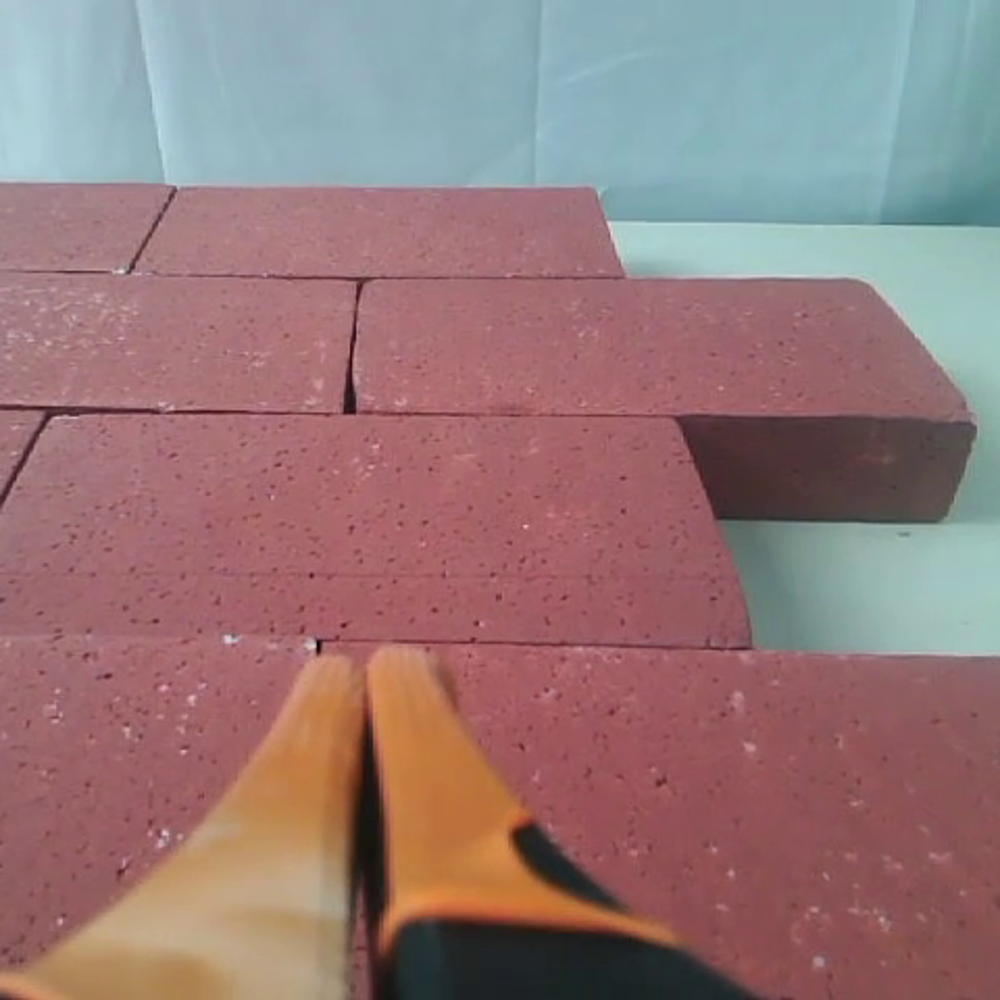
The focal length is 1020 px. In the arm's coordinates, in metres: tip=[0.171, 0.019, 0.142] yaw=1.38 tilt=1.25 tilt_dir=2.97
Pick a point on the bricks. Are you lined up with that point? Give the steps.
Bricks: pixel (340, 523)
Spot straight below the gripper: below the image
Offset right in the image ~ -0.016 m
Offset up in the image ~ 0.175 m
Image right, in the arm's axes = (cos(yaw), sin(yaw)) = (cos(1.38), sin(1.38)) = (0.190, 0.982)
Image up, in the arm's axes = (-sin(yaw), cos(yaw)) = (-0.982, 0.190)
Move = offset right * image right + offset up * image up = -0.016 * (0.190, 0.982) + 0.175 * (-0.982, 0.190) = (-0.175, 0.018) m
New position = tip + move = (0.171, 0.019) + (-0.175, 0.018) = (-0.004, 0.037) m
Distance to move = sqrt((-0.175)**2 + 0.018**2) = 0.176 m
Lined up (within 0.02 m)? 0.176 >= 0.02, so no
